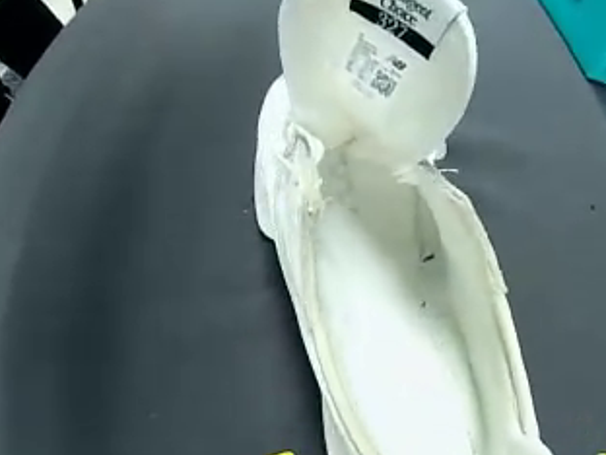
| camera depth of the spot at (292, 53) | 14.3 cm |
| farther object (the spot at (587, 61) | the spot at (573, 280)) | The spot at (587, 61) |
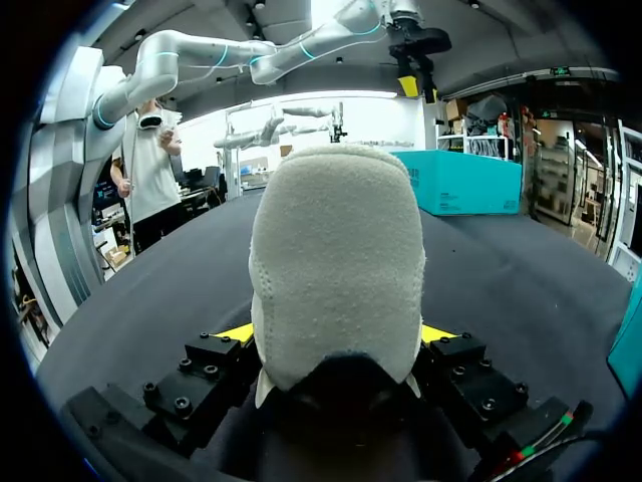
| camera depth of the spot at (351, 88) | 371.8 cm |
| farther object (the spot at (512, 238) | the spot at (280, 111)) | The spot at (280, 111) |
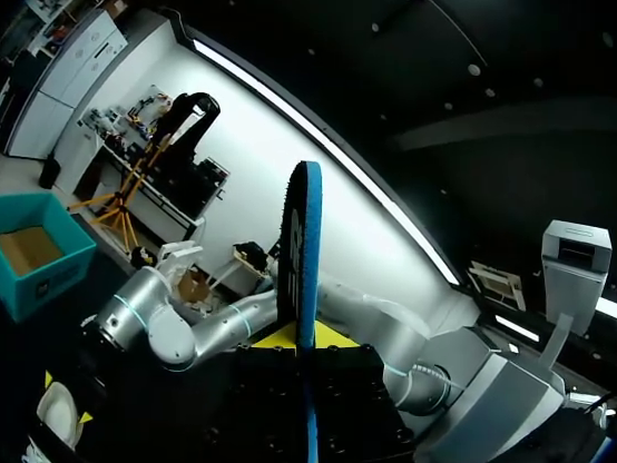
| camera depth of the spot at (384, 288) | 383.4 cm |
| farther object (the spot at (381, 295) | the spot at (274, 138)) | The spot at (381, 295) |
